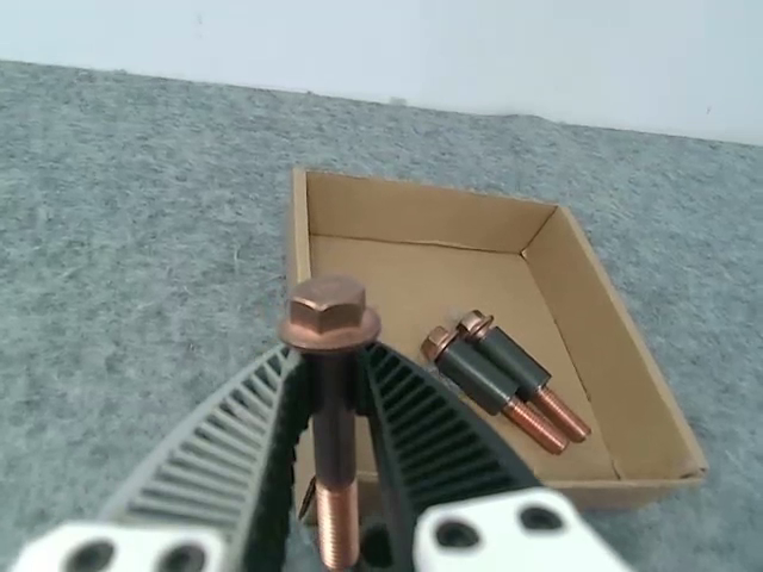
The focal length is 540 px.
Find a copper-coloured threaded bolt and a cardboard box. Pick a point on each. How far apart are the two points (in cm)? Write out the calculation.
Copper-coloured threaded bolt: pixel (544, 434), depth ≈ 21.6 cm
Cardboard box: pixel (435, 253), depth ≈ 27.9 cm
Offset across the image ≈ 8.5 cm
Depth offset = 27.9 - 21.6 = 6.3 cm
Total distance = √(offset across the image² + depth offset²) = √(8.5² + 6.3²) = 10.6 cm
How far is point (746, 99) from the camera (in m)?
0.47
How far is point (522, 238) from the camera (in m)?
0.30
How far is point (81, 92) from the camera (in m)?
0.29
